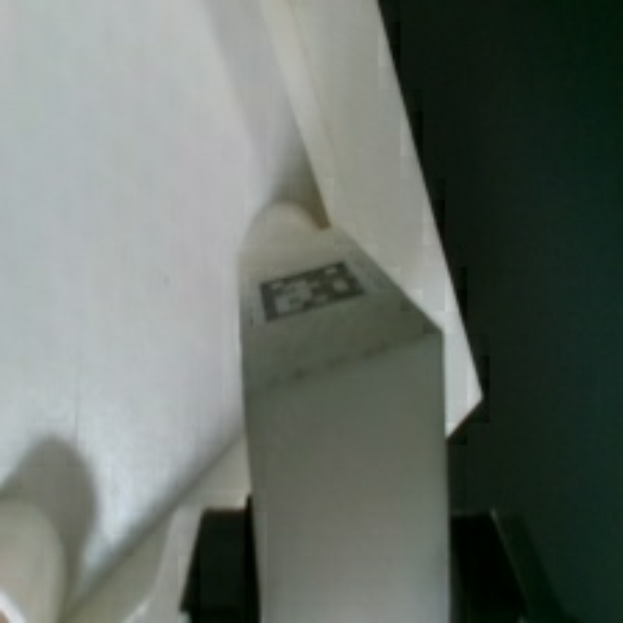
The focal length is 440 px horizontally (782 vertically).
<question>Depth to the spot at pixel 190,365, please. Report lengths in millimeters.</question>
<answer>155 millimeters</answer>
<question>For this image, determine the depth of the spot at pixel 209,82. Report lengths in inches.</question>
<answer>5.5 inches</answer>
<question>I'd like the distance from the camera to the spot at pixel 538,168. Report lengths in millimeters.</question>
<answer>160 millimeters</answer>
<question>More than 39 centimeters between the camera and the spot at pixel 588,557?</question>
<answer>no</answer>
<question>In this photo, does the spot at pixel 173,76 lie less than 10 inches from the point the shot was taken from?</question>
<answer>yes</answer>
